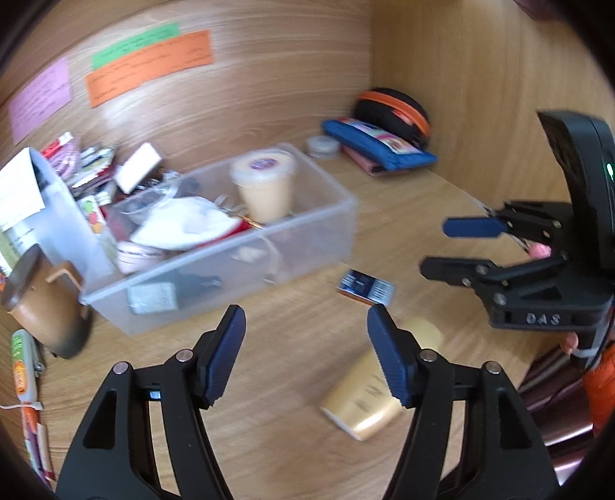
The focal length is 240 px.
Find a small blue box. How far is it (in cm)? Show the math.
Position in the image: (366, 287)
Endpoints: (341, 280), (392, 298)
Size in the image = √((392 - 341)² + (298 - 280)²) = 54 px
Actual size ≈ 5.0 cm
Depth = focal length · actual size / size in the image = 240 · 5.0 / 54 = 22.2 cm
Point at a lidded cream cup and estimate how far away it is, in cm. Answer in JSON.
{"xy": [265, 184], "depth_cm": 21.9}
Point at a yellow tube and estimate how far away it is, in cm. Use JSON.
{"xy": [368, 392], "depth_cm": 12.8}
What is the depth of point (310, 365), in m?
0.170
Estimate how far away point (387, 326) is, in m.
0.089
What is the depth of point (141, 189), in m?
0.269
